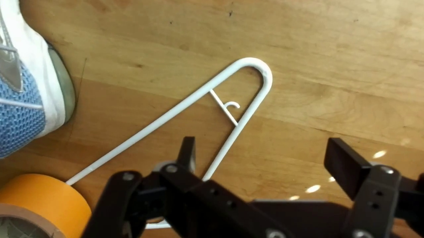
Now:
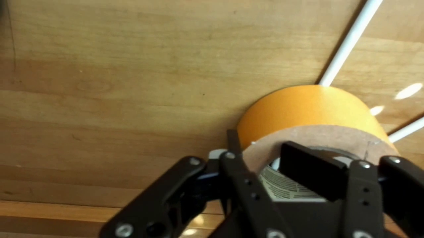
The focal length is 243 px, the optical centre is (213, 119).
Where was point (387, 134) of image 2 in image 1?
hidden
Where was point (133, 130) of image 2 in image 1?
hidden
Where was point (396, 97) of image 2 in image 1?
[306, 191]
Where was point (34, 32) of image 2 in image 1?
[85, 130]
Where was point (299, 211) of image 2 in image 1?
on the gripper
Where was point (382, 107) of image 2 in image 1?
[298, 196]
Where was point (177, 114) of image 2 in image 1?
hidden
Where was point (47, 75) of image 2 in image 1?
[85, 153]
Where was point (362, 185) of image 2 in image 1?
on the gripper
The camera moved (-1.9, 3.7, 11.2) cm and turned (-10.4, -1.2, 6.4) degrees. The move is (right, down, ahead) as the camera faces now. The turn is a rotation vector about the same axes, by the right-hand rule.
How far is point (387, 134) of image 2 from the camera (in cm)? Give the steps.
Match in image 1: hidden, so can't triangulate
Estimated depth ≈ 21.4 cm
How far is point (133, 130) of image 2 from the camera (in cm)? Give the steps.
Match in image 1: hidden, so can't triangulate
Estimated depth ≈ 21.7 cm
